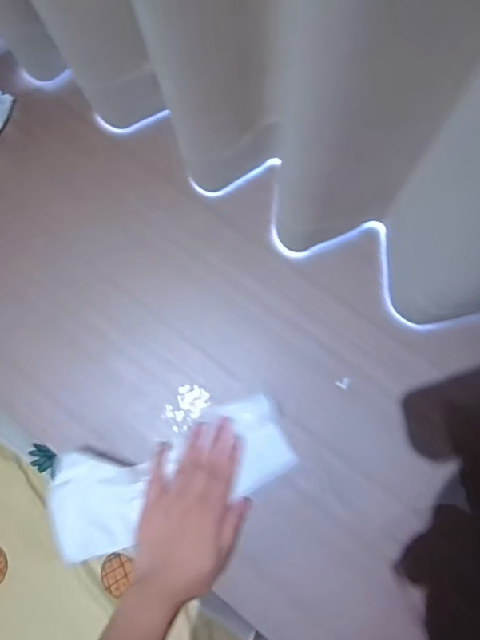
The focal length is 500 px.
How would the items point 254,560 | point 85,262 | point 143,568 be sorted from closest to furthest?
point 143,568 < point 254,560 < point 85,262

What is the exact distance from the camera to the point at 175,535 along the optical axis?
49.3 centimetres

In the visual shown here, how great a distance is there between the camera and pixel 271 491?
538 millimetres

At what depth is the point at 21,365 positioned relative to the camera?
57.0 cm

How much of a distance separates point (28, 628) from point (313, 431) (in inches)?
26.26

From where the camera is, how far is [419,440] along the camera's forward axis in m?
0.526

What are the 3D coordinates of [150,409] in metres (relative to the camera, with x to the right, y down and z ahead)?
(-0.095, 0.094, 0.554)

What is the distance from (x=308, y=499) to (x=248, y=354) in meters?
0.158

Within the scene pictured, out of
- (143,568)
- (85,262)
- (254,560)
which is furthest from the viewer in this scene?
(85,262)

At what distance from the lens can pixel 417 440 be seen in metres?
0.527

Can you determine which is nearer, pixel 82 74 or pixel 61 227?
pixel 82 74

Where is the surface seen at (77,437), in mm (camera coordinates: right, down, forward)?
(-171, 123, 552)

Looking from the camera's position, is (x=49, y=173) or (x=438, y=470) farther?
(x=49, y=173)

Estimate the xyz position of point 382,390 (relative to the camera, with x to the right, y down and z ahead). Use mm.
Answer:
(151, 73, 539)

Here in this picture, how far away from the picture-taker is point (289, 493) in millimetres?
536

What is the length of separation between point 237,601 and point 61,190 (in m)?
0.490

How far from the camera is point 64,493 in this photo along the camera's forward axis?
1.656 feet

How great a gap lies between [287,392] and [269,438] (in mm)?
51

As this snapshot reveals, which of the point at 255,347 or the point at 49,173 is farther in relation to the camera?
the point at 49,173

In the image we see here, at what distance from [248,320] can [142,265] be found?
0.140 metres

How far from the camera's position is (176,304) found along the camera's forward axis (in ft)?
1.856

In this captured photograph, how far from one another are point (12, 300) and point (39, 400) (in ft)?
0.391

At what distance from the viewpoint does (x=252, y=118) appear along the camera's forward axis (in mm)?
435
